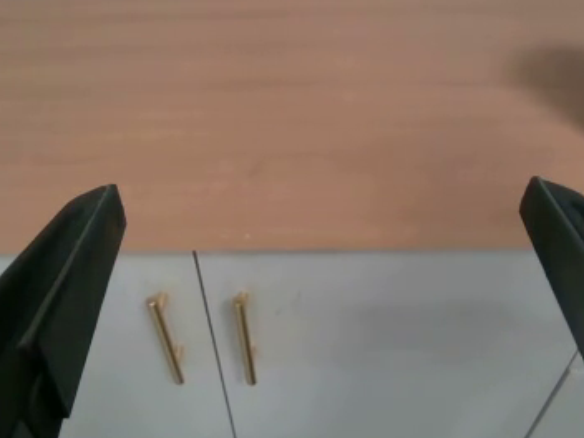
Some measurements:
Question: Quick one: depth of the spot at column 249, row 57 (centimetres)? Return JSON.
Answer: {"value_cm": 70.4}

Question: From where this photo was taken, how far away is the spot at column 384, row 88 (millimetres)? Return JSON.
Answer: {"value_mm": 631}

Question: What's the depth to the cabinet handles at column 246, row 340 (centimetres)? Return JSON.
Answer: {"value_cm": 53.8}

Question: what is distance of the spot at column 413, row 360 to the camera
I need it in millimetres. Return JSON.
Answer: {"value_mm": 611}

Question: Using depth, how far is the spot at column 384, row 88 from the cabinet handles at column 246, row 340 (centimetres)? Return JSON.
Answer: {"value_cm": 32.7}

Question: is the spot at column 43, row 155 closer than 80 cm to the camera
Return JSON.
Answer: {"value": true}

